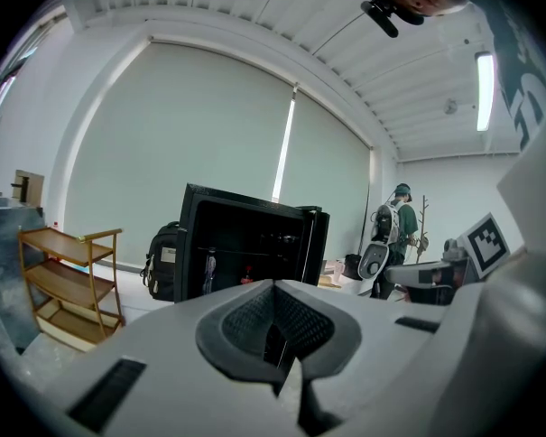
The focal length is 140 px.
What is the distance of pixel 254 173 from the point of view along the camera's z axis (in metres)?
1.11

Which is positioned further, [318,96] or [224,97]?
[318,96]

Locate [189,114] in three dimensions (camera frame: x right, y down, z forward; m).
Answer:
(-0.650, -0.803, 0.791)

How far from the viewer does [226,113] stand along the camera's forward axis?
92.9 centimetres

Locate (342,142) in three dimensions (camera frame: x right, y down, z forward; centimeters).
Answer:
(98.4, -107.9, 164.5)

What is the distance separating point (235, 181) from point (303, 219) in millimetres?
786

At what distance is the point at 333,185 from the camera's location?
1577mm

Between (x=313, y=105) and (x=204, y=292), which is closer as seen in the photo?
(x=204, y=292)

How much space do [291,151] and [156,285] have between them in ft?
4.98

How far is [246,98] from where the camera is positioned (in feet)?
3.25

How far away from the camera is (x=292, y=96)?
1216 mm

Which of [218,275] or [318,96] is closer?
[218,275]

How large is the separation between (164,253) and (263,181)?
0.90m

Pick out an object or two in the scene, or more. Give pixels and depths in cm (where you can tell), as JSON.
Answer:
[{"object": "clear bottle", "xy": [208, 271]}, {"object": "wooden shelf rack", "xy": [71, 284]}, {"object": "red label", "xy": [246, 276], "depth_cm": 63.0}, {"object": "person", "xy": [404, 218]}, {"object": "black backpack", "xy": [161, 262], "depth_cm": 63.6}, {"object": "black fridge", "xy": [247, 248]}]

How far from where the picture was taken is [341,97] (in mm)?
1334

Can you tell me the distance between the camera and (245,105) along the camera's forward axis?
3.257ft

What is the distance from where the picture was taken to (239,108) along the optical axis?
0.97m

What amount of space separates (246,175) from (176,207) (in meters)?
0.59
